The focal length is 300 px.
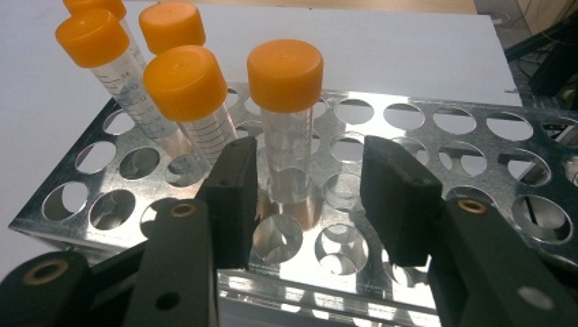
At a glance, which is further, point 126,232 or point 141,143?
point 141,143

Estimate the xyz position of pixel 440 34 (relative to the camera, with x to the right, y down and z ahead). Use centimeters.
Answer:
(15.9, -13.4, 30.7)

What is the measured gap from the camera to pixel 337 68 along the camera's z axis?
0.28 metres

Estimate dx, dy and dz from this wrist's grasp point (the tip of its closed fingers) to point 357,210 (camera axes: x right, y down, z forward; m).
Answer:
(0.018, 0.011, 0.001)

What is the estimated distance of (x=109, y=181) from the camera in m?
0.13

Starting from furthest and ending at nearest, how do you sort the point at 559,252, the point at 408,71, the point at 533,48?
1. the point at 533,48
2. the point at 408,71
3. the point at 559,252

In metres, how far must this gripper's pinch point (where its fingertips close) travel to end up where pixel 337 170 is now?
0.02

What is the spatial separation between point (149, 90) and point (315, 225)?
7.1cm

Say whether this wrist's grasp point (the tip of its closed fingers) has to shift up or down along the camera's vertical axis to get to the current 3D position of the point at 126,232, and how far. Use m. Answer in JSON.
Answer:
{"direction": "down", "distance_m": 0.020}

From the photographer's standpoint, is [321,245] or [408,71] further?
[408,71]

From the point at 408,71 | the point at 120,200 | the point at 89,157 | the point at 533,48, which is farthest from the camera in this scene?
the point at 533,48

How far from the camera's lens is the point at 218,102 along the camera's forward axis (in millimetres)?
84

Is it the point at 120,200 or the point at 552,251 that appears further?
the point at 120,200

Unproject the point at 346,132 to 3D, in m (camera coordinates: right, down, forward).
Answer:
(0.027, -0.014, 0.137)

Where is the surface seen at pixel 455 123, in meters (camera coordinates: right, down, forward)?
(0.094, -0.022, 0.165)

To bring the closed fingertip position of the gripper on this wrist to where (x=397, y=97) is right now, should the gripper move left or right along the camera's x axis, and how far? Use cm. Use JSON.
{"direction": "right", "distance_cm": 4.6}

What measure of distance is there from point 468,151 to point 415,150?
0.02 m

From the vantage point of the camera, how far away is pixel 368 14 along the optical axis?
34.0 centimetres

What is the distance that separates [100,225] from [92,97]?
8.58 inches

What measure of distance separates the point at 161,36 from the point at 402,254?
0.330 ft

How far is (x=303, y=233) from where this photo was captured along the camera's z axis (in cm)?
10.9

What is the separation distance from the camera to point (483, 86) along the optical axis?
0.841ft

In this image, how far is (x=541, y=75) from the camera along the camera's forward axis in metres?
1.19

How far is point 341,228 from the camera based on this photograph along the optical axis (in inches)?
4.30

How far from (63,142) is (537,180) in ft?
1.05

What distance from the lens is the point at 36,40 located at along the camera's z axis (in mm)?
352

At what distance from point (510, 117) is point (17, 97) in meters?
0.40
